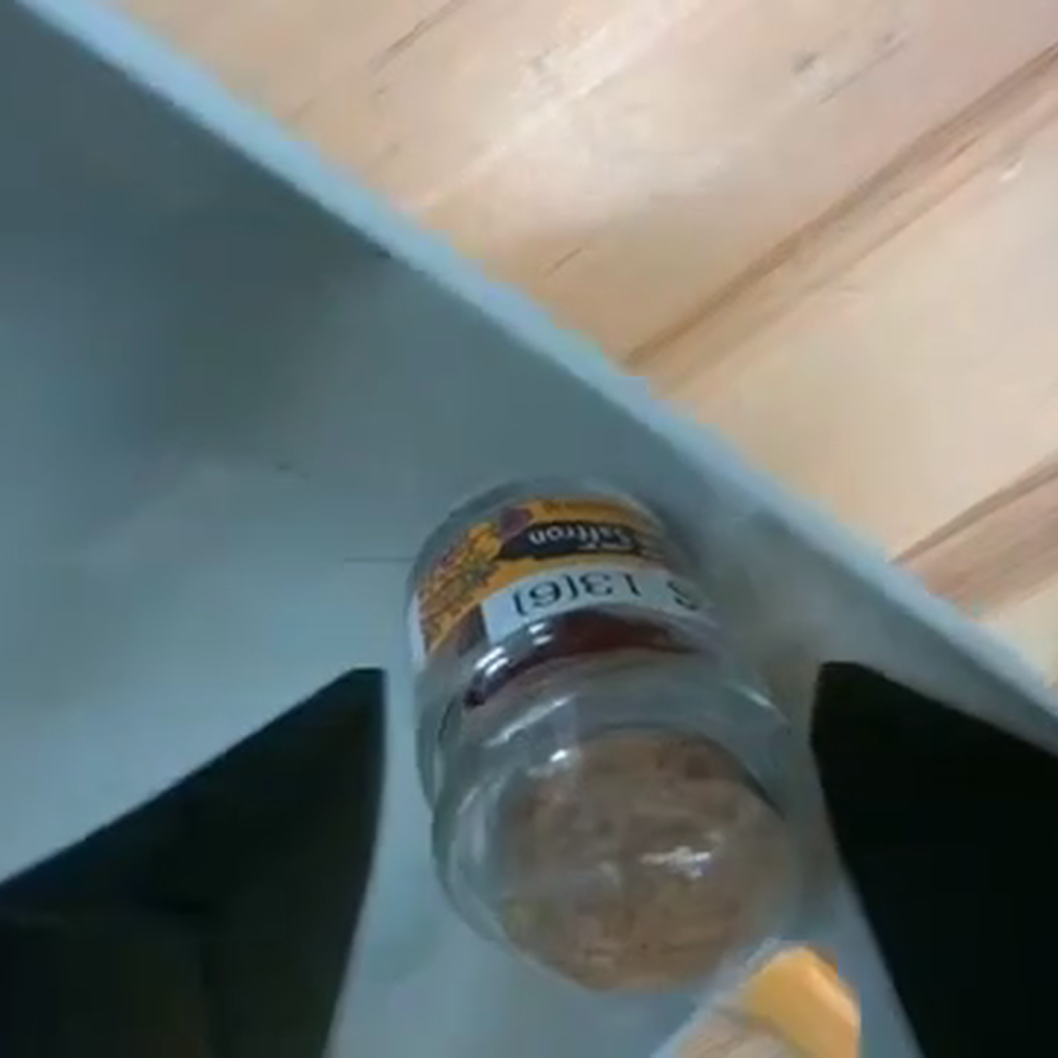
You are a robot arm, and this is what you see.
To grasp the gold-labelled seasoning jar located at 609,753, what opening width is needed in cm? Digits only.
3.5

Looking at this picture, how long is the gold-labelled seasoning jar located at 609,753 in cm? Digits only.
6.0

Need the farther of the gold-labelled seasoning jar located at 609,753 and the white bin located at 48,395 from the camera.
white bin

